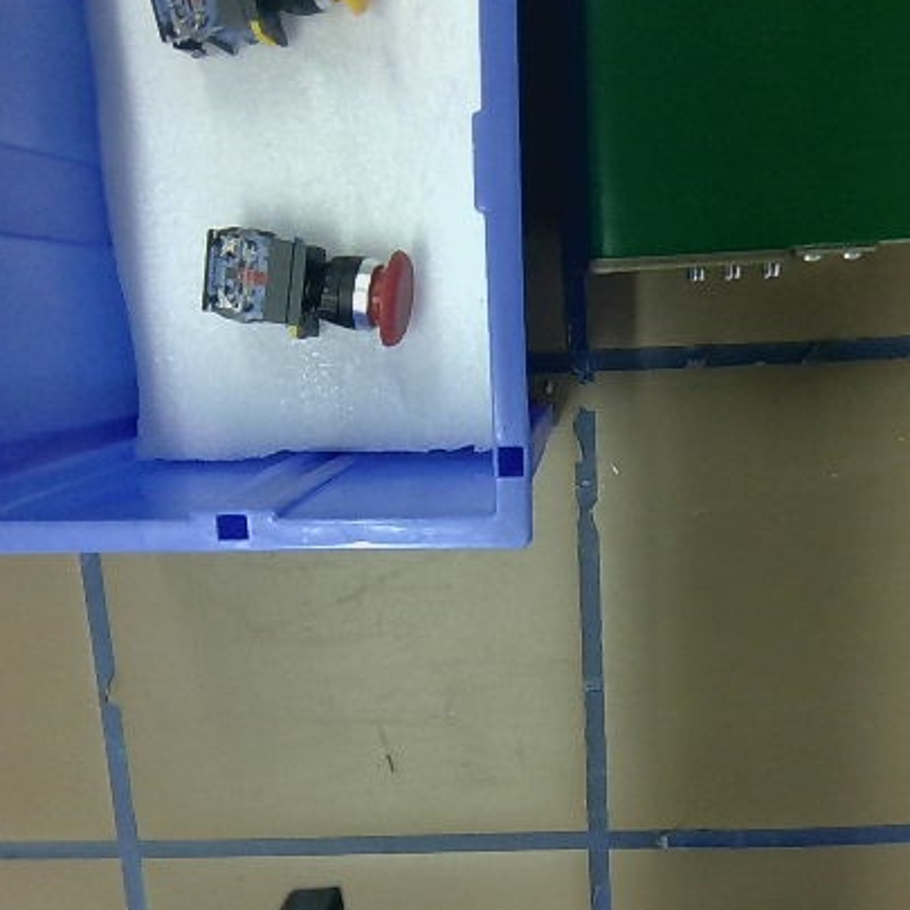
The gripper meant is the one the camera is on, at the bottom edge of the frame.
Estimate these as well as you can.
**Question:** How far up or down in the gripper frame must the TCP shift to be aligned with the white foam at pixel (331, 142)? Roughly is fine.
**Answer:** 19cm up.

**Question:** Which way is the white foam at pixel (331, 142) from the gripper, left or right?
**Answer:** Left.

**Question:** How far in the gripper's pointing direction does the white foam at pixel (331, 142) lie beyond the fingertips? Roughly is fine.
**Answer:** 29cm.

